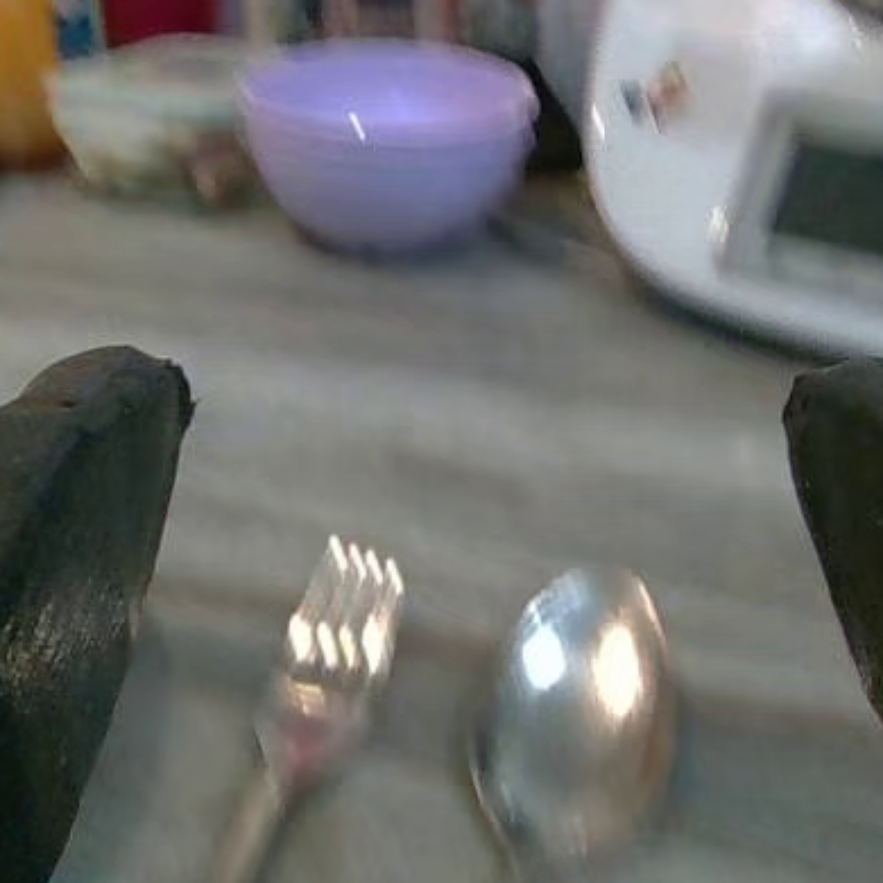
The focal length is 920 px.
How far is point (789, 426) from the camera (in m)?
0.100
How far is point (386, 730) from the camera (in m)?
0.206
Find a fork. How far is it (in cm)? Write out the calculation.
Location: (313, 680)
Endpoints: (260, 710), (357, 742)
Apparent size = √((357 − 260)² + (742 − 710)²) = 102 px
Actual size ≈ 2.3 cm
Distance = focal length × actual size ÷ apparent size = 920 × 2.3 ÷ 102 = 20.7 cm
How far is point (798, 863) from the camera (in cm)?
18.5
